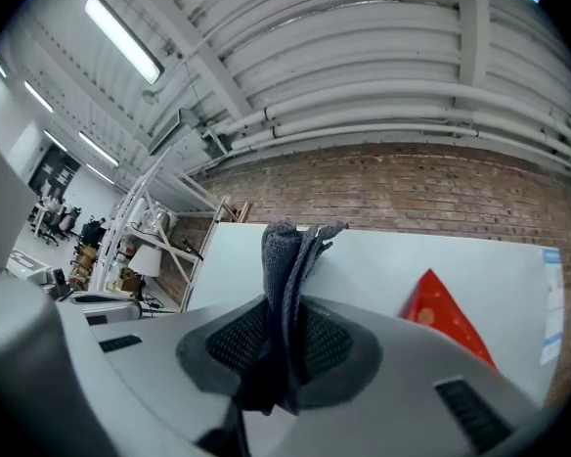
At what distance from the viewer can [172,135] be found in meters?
1.339

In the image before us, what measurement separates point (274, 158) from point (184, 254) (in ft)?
3.684

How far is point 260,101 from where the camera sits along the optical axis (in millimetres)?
1140

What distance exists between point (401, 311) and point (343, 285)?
0.168 feet

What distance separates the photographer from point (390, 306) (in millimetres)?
95

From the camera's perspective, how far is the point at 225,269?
17.5 cm

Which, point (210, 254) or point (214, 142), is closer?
point (210, 254)

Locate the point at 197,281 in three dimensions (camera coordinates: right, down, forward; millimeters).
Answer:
(-124, 76, 187)

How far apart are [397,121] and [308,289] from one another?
119.5cm

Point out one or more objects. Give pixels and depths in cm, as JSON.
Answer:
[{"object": "cloth", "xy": [288, 273], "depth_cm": 8.8}]

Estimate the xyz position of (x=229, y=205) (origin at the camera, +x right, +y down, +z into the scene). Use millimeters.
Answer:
(-487, -202, 1222)

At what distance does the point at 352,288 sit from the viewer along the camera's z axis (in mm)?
113

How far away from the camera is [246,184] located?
1300mm

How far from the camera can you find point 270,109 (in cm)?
86.7

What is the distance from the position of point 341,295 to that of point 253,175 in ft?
4.495

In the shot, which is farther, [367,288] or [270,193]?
[270,193]

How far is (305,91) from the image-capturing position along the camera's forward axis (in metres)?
0.978

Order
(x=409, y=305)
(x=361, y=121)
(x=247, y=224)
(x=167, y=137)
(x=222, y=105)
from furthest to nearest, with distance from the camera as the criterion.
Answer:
(x=167, y=137), (x=222, y=105), (x=361, y=121), (x=247, y=224), (x=409, y=305)
